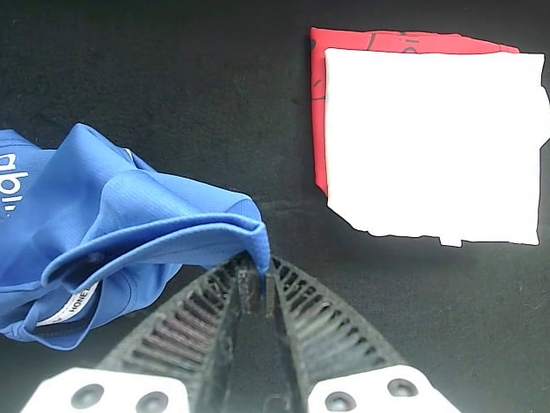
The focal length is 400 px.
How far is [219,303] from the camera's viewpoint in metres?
0.106

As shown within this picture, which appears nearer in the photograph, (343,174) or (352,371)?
(352,371)

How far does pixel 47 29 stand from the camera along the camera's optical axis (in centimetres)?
29.9

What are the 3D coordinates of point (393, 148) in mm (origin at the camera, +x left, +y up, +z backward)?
(-89, 43, -296)

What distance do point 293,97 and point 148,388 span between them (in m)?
0.281

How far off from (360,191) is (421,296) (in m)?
0.111

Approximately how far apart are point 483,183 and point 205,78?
226mm

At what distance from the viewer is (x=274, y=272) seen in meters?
0.123

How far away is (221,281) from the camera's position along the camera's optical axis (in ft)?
0.378

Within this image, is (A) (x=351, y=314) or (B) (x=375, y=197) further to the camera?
(B) (x=375, y=197)

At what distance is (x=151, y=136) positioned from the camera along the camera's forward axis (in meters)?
0.306

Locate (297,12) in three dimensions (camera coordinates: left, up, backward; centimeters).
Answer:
(-1.9, 16.1, -32.8)

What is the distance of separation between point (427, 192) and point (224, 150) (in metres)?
0.157

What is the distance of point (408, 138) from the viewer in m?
0.297

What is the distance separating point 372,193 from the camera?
0.955ft

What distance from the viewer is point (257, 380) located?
30.8cm
